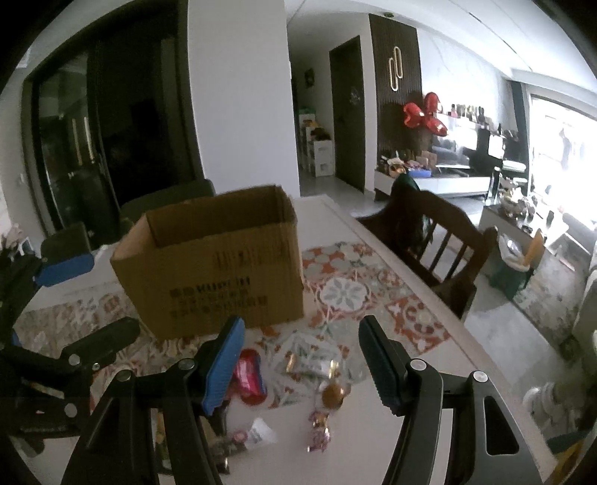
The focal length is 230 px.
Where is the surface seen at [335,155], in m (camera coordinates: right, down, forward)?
(0.518, -1.598, 3.354)

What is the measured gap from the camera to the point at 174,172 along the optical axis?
1341mm

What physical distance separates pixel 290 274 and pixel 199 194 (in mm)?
560

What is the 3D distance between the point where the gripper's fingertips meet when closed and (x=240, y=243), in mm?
128

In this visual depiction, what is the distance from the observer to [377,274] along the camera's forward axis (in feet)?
1.269

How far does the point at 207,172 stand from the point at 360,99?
7.081 feet

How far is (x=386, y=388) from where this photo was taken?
0.072m

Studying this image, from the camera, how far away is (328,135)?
336.0 centimetres

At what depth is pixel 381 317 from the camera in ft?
1.013

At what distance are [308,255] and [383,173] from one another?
7.059 ft

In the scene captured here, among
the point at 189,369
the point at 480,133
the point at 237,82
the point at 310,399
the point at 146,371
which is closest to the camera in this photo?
the point at 189,369

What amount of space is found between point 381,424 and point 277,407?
11.4cm

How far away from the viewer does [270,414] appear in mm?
205

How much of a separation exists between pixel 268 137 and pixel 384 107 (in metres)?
1.591

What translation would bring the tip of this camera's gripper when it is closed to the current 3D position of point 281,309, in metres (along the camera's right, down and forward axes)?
(-0.028, 0.033, 0.167)

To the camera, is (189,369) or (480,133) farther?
(480,133)

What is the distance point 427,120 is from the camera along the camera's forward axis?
1.917m

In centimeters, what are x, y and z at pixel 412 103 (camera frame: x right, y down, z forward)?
(123.7, -172.1, 193.1)

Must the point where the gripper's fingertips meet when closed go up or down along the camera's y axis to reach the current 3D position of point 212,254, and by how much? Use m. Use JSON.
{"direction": "up", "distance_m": 0.039}

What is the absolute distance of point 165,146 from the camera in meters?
1.225

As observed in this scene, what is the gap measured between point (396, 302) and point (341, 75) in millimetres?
3329

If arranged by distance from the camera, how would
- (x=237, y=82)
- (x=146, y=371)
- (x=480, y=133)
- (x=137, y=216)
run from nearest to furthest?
(x=146, y=371) < (x=137, y=216) < (x=237, y=82) < (x=480, y=133)

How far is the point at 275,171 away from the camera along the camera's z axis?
1397 mm

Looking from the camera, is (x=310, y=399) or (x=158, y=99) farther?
(x=158, y=99)

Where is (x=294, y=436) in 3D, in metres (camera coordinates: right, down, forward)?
(-0.008, 0.183, 0.183)

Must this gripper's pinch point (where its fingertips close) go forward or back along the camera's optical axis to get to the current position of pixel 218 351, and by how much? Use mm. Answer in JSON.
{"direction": "back", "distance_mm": 45}

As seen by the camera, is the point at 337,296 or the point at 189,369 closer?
the point at 189,369
